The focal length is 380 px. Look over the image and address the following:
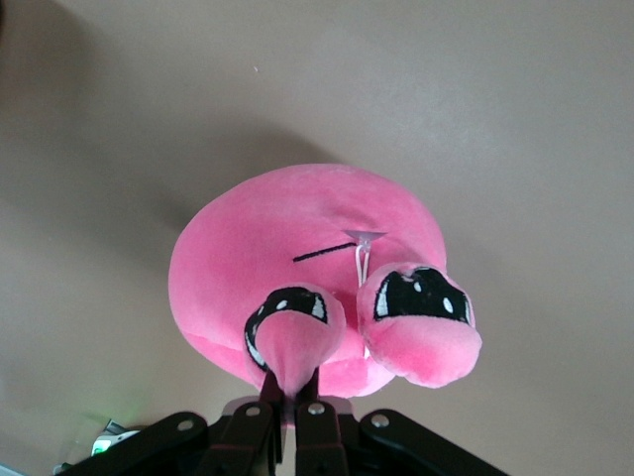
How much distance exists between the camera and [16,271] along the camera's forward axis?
53.7cm

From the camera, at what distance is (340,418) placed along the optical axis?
4.70 inches

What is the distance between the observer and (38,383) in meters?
0.60

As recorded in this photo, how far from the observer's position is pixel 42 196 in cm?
49.9

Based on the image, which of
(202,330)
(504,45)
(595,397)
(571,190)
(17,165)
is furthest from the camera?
(595,397)

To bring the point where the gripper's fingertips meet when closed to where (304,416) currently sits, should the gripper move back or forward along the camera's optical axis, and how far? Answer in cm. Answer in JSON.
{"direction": "back", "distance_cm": 4.9}

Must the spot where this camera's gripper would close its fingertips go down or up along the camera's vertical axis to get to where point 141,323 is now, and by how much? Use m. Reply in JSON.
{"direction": "down", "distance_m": 0.063}

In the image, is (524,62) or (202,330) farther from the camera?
(524,62)

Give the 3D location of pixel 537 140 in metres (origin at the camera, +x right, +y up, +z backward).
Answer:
(0.252, 0.115, -0.440)

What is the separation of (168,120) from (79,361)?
40.1 centimetres

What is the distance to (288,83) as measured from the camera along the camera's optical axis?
436 millimetres

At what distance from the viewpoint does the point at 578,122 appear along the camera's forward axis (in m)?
0.43

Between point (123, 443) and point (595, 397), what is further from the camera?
point (595, 397)

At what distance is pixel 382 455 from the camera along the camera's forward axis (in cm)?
10.3

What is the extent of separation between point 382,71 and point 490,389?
0.46m

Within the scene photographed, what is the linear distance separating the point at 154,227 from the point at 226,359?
0.973 feet

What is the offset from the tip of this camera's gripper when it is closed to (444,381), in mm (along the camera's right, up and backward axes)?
(72, -10, -23)

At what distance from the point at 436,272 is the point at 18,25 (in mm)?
530

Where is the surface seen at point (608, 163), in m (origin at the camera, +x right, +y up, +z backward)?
(0.338, 0.089, -0.443)

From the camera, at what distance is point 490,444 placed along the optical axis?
0.59 meters

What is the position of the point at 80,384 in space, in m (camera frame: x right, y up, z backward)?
(-0.377, -0.228, -0.599)

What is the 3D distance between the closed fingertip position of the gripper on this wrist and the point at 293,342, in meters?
0.02

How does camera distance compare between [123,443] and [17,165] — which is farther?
[17,165]

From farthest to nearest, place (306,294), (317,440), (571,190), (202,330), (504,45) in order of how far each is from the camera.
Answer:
(571,190) → (504,45) → (202,330) → (306,294) → (317,440)

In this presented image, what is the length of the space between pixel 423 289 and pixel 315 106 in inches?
12.22

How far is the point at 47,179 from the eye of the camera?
0.49 meters

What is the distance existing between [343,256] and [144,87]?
342 mm
